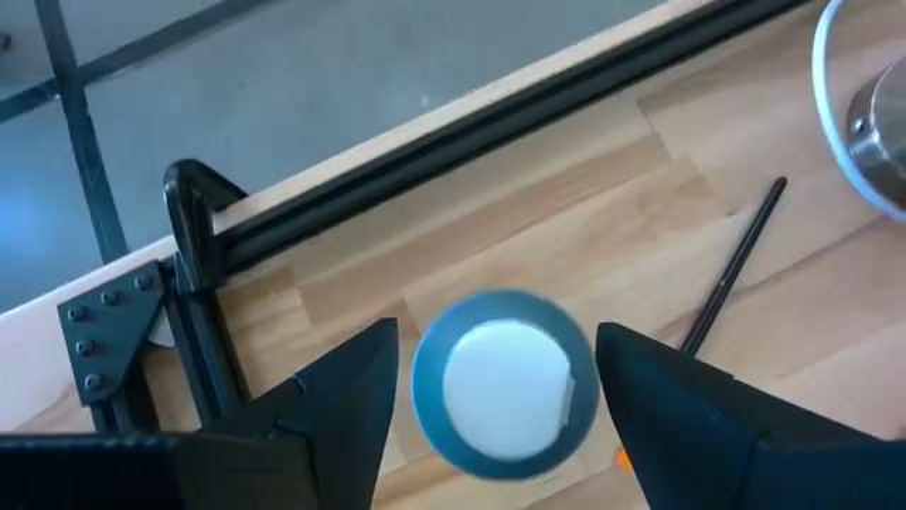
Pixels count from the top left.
Please find the distance between the white-capped bottle at pixel x=499, y=381 and the gripper's fingertips. In centimeters, please. Round it. Leave out the unit. -> 2
